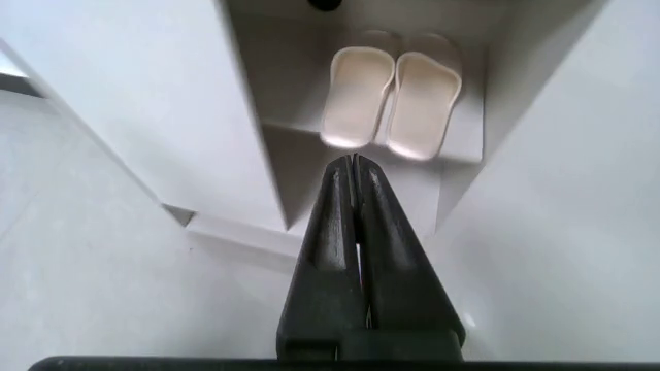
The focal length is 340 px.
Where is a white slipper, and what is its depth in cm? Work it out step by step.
Position in the image: (429, 80)
Edges: (396, 93), (455, 100)
Span in the image = sqrt((455 - 396)^2 + (100 - 93)^2) = 59 px
Real span ≈ 8.6 cm
Depth = focal length * real span / span in the image = 340 * 8.6 / 59 = 49.6 cm
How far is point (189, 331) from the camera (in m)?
0.747
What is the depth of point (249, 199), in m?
0.586
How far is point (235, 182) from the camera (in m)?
0.544
